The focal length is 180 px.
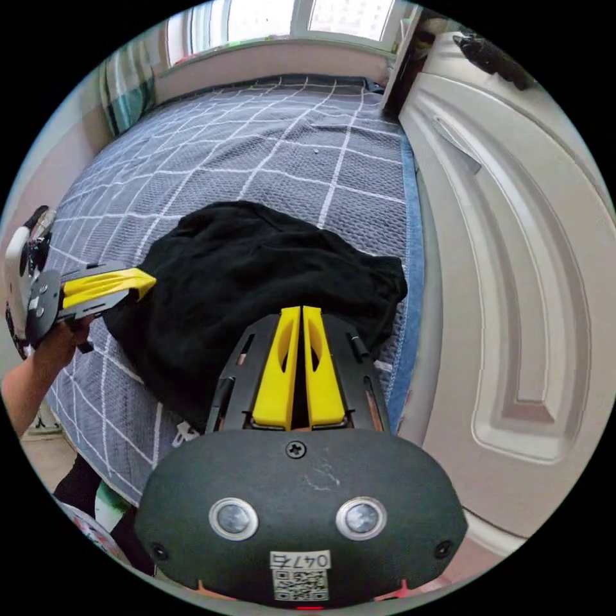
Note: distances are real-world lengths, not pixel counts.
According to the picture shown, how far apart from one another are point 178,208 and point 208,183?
7.9cm

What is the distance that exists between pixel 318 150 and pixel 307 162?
5.9 centimetres

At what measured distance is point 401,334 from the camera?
0.693 ft

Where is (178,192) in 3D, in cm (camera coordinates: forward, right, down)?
(26.0, -26.9, -24.5)

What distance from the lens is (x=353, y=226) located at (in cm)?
25.2

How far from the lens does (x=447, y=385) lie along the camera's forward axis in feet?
0.42

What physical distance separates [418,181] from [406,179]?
0.096ft

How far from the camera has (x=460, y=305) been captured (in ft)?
0.45

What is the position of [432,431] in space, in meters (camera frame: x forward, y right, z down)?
(0.123, 0.115, 0.113)

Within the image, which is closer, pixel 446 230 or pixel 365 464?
pixel 365 464

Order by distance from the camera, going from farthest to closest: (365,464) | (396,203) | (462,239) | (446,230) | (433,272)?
(396,203) → (433,272) → (446,230) → (462,239) → (365,464)

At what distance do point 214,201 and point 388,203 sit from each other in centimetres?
31.0

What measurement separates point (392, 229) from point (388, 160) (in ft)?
0.73

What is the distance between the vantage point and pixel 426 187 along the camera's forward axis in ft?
0.72

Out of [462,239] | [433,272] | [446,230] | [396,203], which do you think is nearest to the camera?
[462,239]

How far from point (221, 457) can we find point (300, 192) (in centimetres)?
34.0

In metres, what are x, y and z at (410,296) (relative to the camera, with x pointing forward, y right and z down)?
(0.222, 0.137, -0.021)

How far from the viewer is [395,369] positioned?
7.96 inches

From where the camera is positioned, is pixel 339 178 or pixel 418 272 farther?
pixel 339 178

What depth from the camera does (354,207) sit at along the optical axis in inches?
10.34

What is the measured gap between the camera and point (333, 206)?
0.26 metres

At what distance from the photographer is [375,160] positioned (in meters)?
0.30

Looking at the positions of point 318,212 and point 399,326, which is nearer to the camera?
point 399,326
